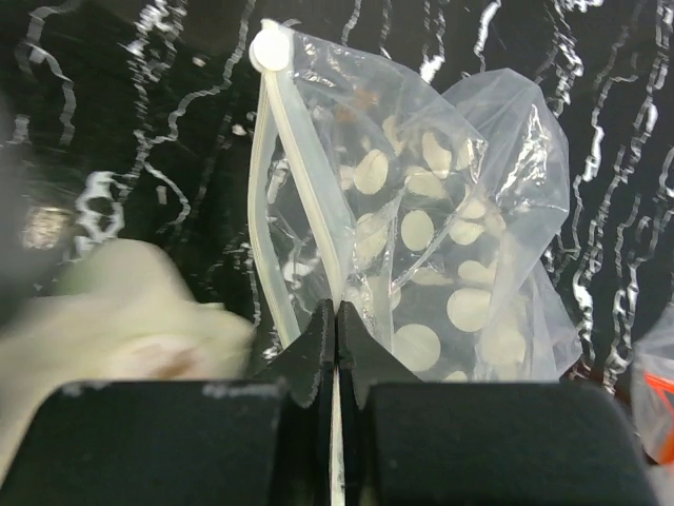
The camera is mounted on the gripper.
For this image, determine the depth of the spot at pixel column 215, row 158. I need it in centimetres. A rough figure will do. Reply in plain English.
Approximately 27 centimeters.
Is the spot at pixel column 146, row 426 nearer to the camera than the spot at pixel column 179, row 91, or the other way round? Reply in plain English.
I'd say the spot at pixel column 146, row 426.
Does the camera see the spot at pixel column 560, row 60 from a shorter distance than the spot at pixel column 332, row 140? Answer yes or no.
no
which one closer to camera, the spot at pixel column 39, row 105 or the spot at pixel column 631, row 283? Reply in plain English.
The spot at pixel column 39, row 105 is closer.
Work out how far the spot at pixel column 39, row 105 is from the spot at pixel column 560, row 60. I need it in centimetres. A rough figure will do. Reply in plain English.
About 39 centimeters apart.
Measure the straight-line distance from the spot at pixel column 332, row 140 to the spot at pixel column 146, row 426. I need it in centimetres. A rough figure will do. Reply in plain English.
They're about 27 centimeters apart.
